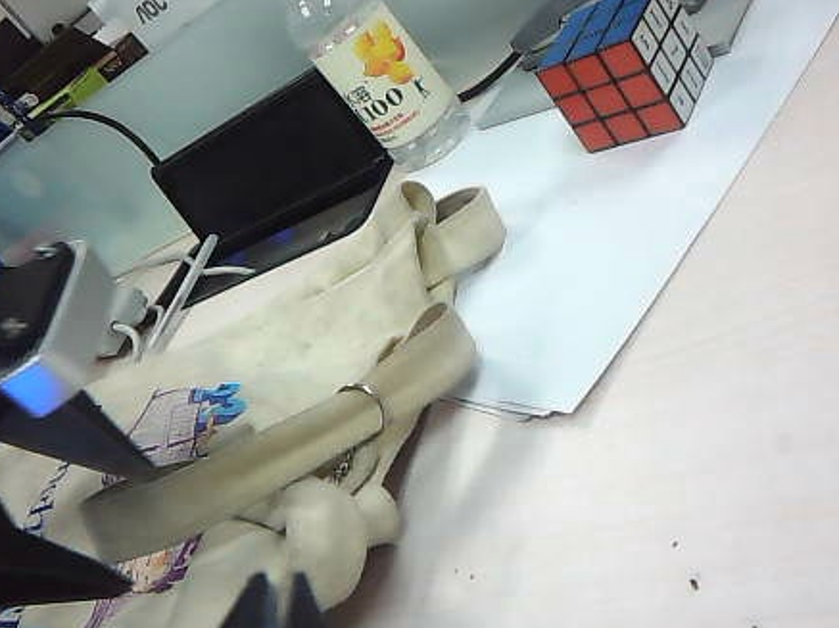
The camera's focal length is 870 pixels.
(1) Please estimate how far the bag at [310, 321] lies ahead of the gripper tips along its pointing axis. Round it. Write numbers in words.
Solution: thirty-five centimetres
